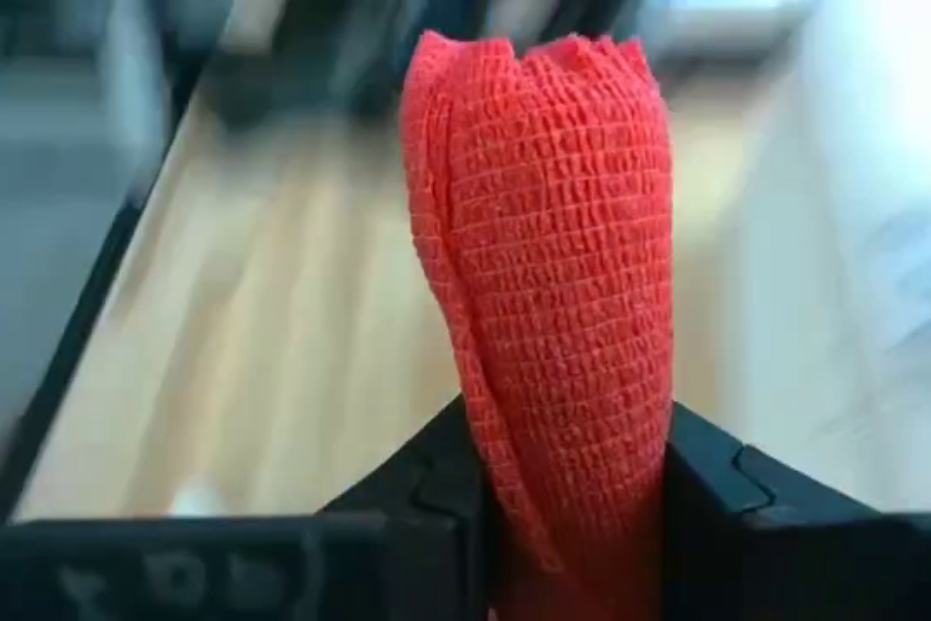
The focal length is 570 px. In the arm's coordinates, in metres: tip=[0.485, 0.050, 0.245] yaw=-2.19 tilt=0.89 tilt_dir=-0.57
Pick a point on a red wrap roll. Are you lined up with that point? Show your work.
Red wrap roll: at (547, 260)
Spot straight below the gripper: (573, 405)
Offset right in the picture ≈ -0.004 m
Offset up in the picture ≈ -0.001 m
Picture right, in the arm's axes = (cos(yaw), sin(yaw)) = (cos(-2.19), sin(-2.19)) = (-0.580, -0.814)
Picture up, in the arm's axes = (-sin(yaw), cos(yaw)) = (0.814, -0.580)
Move = offset right · picture right + offset up · picture up = -0.004 · (-0.580, -0.814) + (-0.001) · (0.814, -0.580) = (0.002, 0.004) m
New position = tip + move = (0.485, 0.050) + (0.002, 0.004) = (0.487, 0.054) m
Distance to move = √(0.002² + 0.004²) = 0.004 m
Lined up (within 0.02 m)? 0.004 < 0.02, so yes
